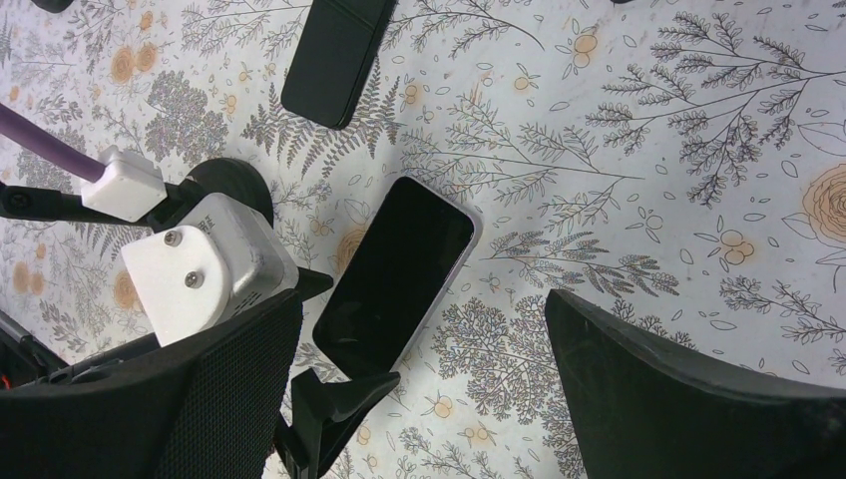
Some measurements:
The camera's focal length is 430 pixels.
**Question:** Is the phone at 418,241 beyond where the jaws end up after a 0.05 m advance along their pointing direction? Answer yes or no.
**Answer:** yes

**Question:** By how much, and which way, is the phone at 418,241 off to the side of the gripper?
**Answer:** left 0.005 m

